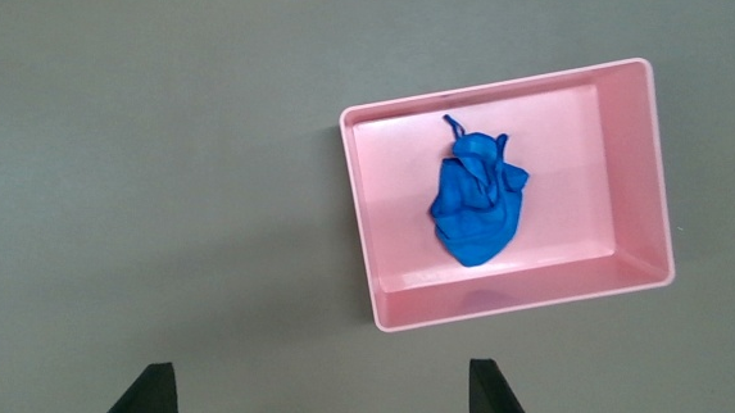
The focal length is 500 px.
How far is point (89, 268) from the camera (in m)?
0.637
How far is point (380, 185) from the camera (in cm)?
62.1
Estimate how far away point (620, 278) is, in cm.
56.9
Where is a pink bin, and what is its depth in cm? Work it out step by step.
Pixel: (593, 239)
Opposite edges: (358, 222), (661, 170)
Span in the image = √((661 − 358)² + (222 − 170)²) = 307 px
Real span ≈ 34.6 cm
Distance = focal length × real span / span in the image = 500 × 34.6 / 307 = 56.4 cm
